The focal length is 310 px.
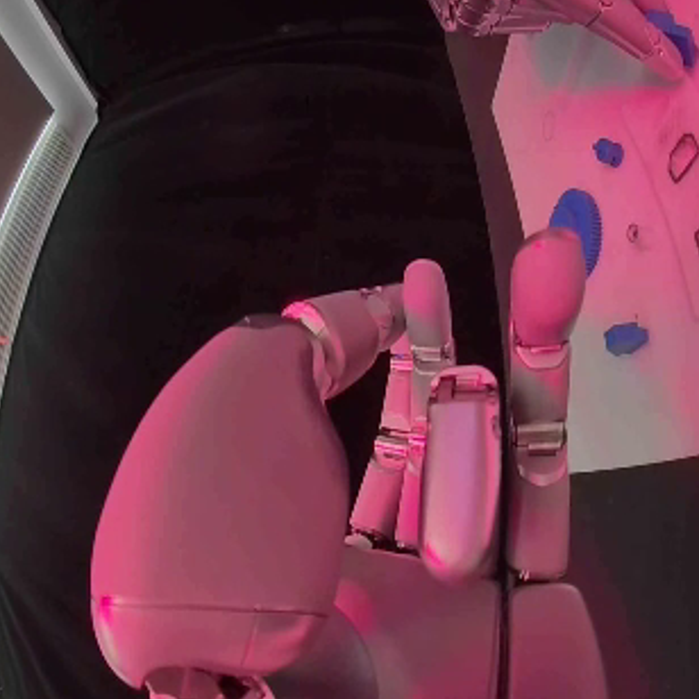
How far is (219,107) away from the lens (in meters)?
0.93

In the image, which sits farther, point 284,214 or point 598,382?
point 284,214

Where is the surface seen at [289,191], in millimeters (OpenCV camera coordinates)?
(-155, -334, 767)

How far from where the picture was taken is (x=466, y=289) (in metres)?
0.64

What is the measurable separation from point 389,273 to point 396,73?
2.143ft

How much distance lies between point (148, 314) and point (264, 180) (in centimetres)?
42.4

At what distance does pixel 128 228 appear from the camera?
2.620 feet

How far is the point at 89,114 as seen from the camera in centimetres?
113.1

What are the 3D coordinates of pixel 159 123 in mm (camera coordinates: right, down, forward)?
(-732, -722, 956)

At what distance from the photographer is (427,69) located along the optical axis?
883 mm

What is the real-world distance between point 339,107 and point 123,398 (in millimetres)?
900

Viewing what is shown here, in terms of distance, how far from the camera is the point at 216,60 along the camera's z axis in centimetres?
106.6

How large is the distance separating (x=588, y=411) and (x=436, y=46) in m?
1.17

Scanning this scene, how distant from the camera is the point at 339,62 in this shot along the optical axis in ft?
3.07

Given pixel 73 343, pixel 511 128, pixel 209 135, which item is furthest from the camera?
pixel 209 135

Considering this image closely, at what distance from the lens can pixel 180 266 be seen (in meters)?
0.73

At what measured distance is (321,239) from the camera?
714mm

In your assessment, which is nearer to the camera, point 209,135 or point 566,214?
point 566,214

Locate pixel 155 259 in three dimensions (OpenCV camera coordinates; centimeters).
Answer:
(-53.9, -20.7, 74.8)

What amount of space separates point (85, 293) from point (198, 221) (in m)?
0.43

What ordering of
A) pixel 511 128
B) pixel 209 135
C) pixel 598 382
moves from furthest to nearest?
pixel 209 135, pixel 511 128, pixel 598 382

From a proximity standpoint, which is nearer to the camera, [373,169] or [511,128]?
[511,128]

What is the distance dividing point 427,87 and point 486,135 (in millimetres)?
603
